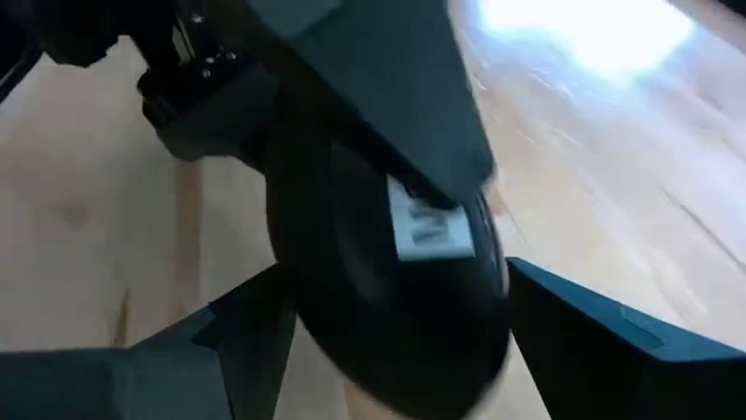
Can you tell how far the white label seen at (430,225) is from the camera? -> Roughly 2.7 in.
